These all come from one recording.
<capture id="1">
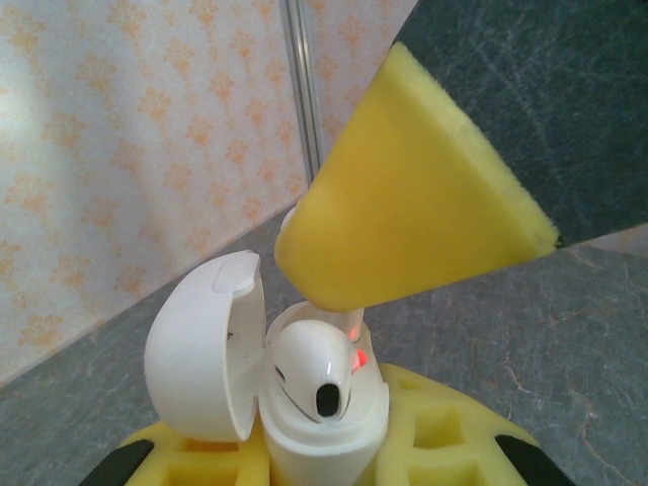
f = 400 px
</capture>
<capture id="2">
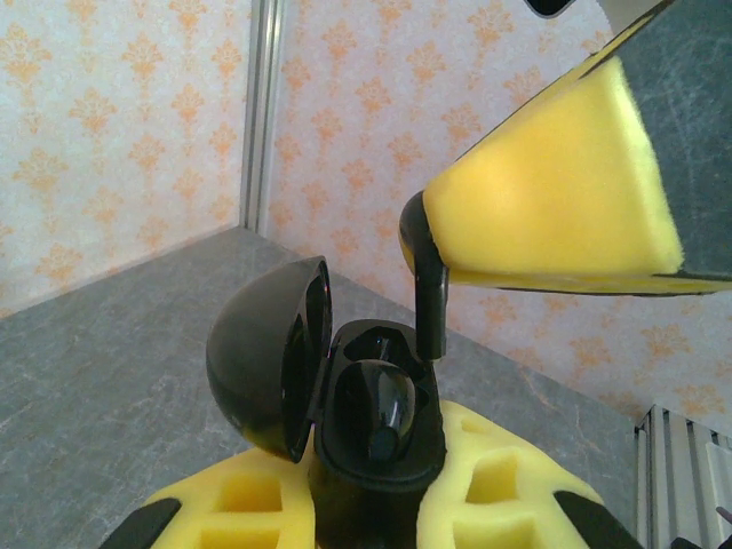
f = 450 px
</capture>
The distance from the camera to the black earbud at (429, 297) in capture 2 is 3.2 inches.
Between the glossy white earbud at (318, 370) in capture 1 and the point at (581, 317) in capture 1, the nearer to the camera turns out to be the glossy white earbud at (318, 370) in capture 1.
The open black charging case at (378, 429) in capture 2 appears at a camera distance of 2.4 inches.
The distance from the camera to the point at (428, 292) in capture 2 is 3.1 inches.
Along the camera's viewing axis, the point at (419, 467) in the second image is 2.5 inches out.
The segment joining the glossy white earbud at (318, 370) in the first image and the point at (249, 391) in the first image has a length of 0.6 inches.
